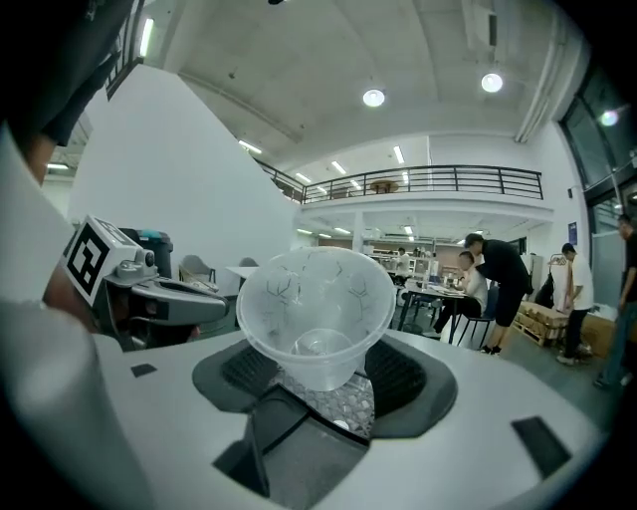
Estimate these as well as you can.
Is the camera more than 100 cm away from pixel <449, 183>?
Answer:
yes
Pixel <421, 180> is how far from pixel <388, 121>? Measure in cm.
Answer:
~217.5 cm
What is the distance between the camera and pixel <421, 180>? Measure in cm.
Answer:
It's 336.8 cm away.
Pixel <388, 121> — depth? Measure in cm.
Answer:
344.5 cm from the camera.
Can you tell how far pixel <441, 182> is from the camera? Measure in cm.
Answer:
It's about 318.7 cm away.
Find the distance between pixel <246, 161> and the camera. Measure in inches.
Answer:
I'd say 91.0 in.
